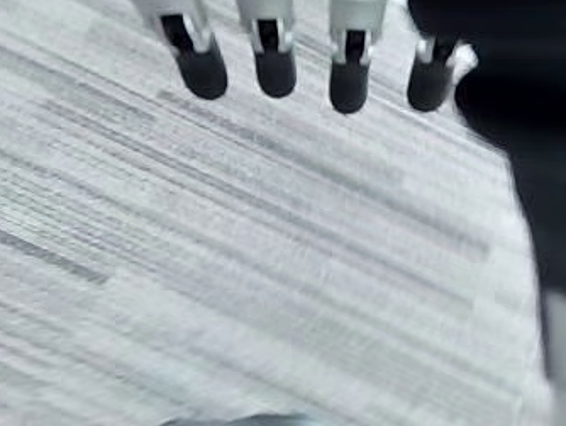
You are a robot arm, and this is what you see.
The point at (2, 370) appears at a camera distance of 50.3 centimeters.
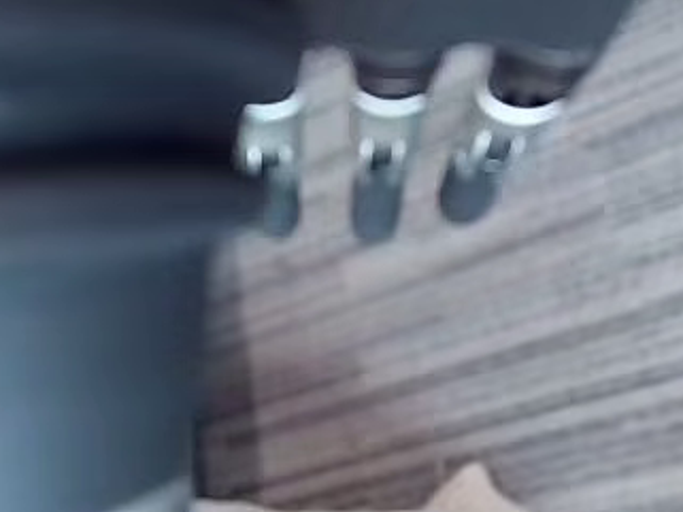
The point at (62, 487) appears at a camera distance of 5.9 centimeters.
